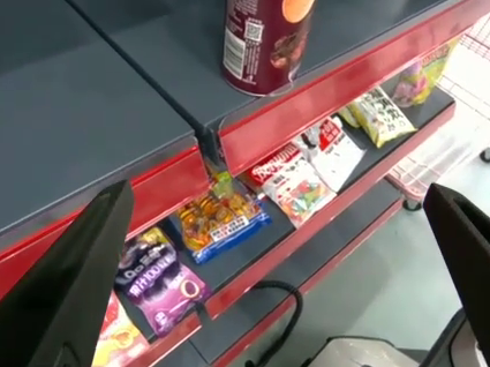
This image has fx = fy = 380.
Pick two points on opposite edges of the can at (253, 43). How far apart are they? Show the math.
True size ~ 6.2 cm
Opposite edges: (224, 41), (304, 48)
Apparent size = sqrt((304 - 224)**2 + (48 - 41)**2) = 80 px
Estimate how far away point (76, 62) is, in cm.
31.5
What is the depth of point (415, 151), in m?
1.468
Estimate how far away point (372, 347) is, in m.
0.946
